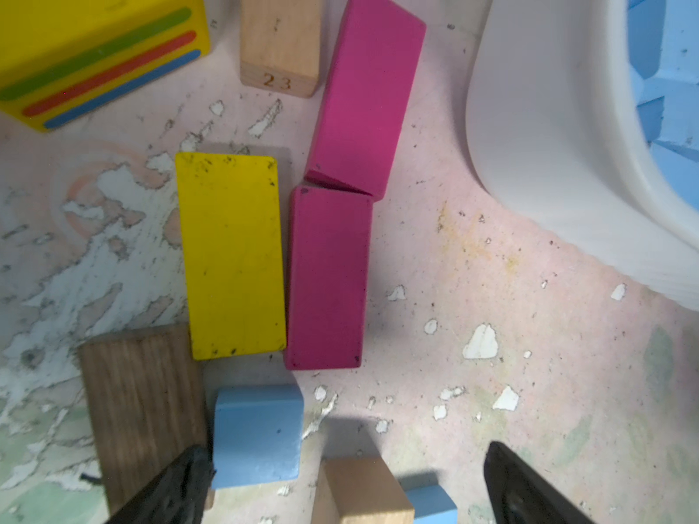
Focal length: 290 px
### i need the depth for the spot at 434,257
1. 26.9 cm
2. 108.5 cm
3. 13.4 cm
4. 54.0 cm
3.

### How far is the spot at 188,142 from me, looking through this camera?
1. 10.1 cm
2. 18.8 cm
1.

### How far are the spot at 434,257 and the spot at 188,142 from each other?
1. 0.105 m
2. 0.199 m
1.

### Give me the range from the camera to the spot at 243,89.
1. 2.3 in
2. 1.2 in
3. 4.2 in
3.

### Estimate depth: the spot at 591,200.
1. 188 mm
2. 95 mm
2.

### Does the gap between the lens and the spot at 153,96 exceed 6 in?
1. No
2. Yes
1.

